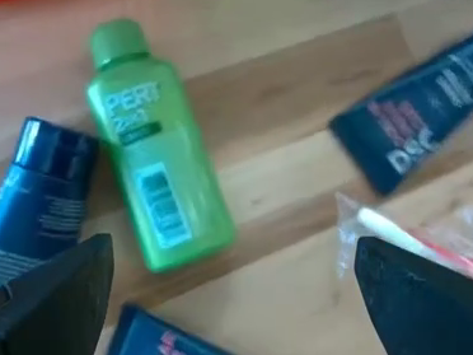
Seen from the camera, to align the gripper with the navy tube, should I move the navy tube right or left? left
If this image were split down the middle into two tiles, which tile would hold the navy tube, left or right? right
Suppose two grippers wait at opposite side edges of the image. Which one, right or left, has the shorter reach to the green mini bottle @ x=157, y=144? left
